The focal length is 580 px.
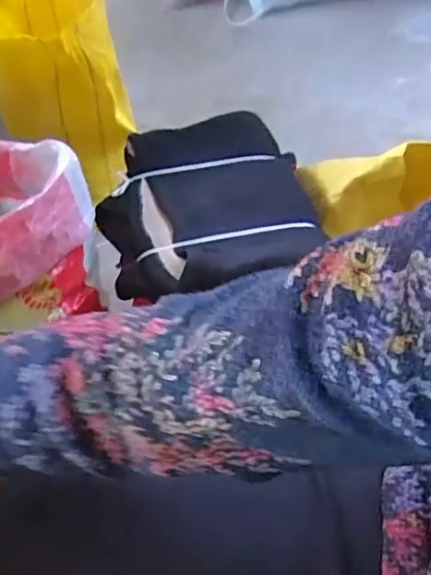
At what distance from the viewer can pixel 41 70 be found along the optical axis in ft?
3.26

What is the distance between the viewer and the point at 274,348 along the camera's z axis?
224mm

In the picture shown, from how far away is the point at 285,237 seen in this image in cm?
76.0

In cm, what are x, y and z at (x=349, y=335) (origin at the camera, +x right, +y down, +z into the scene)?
(4.5, 1.7, 20.8)

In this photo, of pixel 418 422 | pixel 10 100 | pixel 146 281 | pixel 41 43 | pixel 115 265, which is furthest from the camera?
pixel 10 100

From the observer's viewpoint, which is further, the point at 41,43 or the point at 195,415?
the point at 41,43

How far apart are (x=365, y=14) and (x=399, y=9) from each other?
145 millimetres

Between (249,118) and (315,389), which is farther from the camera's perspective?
(249,118)

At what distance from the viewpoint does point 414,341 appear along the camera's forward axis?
0.640 ft

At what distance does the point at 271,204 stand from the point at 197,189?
0.11 m

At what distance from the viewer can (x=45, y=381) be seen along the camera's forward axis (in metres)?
0.28

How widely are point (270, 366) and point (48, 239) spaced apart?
52.3cm

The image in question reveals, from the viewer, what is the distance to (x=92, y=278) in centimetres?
86.8

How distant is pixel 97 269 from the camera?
86.4 centimetres

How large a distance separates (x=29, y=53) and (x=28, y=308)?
19.14 inches

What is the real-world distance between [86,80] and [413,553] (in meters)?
0.89

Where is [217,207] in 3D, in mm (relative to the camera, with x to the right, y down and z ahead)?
(-1, -118, 861)

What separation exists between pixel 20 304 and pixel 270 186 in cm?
40.1

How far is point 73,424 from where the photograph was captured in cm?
28.8

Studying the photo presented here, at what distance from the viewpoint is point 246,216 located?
2.786ft

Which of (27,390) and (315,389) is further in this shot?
(27,390)

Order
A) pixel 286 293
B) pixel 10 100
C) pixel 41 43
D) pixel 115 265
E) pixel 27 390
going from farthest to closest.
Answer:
pixel 10 100 → pixel 41 43 → pixel 115 265 → pixel 27 390 → pixel 286 293

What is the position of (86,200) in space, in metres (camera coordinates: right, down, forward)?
(-0.176, -0.117, 0.769)
